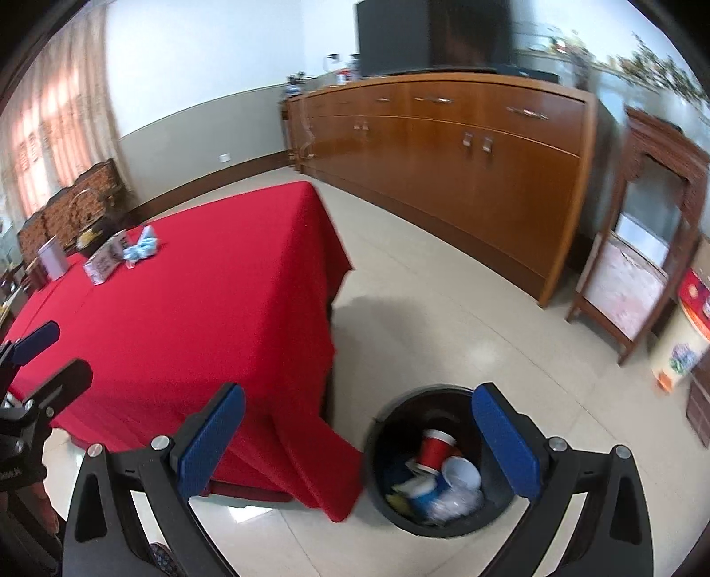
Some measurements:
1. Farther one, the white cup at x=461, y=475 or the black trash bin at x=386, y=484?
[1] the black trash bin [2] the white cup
1
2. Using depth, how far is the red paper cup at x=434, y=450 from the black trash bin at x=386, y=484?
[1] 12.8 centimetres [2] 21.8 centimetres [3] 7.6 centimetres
1
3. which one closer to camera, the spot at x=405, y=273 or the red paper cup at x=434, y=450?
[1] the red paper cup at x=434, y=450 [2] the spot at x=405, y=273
1
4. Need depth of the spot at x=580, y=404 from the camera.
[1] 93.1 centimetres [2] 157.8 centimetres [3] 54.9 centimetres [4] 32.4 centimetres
3
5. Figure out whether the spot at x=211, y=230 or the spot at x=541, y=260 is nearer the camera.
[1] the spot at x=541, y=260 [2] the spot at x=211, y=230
2
